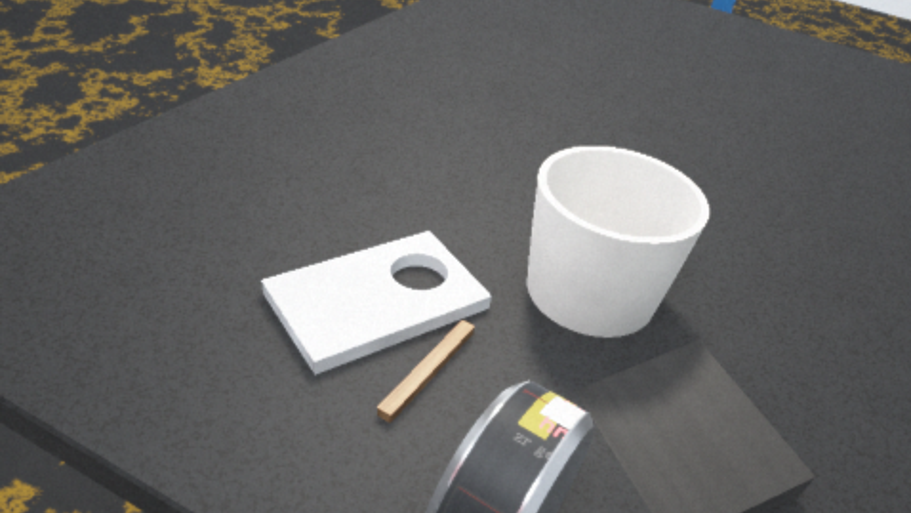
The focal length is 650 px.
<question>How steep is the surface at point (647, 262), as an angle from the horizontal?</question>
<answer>Around 85 degrees</answer>
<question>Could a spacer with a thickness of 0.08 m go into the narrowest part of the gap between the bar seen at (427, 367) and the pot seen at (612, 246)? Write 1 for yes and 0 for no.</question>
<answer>0</answer>
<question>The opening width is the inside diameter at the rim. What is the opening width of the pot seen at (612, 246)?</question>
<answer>Around 0.09 m</answer>
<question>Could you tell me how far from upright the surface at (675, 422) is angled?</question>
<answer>Around 76 degrees</answer>
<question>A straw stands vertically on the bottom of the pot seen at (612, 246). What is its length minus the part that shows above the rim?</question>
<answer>Around 0.08 m</answer>
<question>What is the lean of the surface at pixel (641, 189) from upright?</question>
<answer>Around 5 degrees</answer>
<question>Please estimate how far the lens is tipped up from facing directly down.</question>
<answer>Around 52 degrees</answer>
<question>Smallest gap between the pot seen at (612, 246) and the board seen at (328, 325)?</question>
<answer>Around 0.03 m</answer>
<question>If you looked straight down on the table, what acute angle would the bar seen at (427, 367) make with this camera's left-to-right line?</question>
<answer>Around 57 degrees</answer>
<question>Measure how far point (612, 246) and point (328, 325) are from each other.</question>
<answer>Around 0.16 m</answer>
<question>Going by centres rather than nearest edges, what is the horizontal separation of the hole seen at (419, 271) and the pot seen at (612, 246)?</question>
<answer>Around 0.11 m</answer>
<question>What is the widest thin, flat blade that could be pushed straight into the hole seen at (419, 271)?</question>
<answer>Around 0.04 m</answer>
